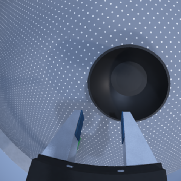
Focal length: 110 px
1. Between the point at (85, 131) and the point at (126, 9), which is further from where the shot was taken?
The point at (85, 131).
2. Between the point at (51, 100) and the bowl @ (129, 82), which is further from where the shot was taken?
The point at (51, 100).
3. Between the point at (38, 63) and the point at (93, 38), which is further from where the shot was taken?
The point at (38, 63).
4. What's the depth to the point at (132, 64)? Give it in metres.
0.143 meters.
5. What is the depth value of the point at (148, 5)? Give it in metres.
0.103 meters.
6. Please determine how far apart the bowl @ (129, 82) and the point at (148, 5) are. Give it in metres.
0.125 meters.
